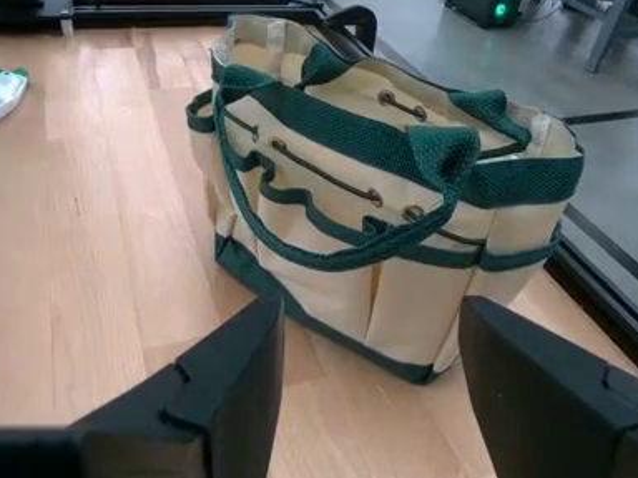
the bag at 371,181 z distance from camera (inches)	9.2
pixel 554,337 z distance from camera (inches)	3.3
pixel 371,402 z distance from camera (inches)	11.9
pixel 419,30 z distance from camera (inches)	124.0
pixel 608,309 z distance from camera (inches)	14.3
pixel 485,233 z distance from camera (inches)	8.8
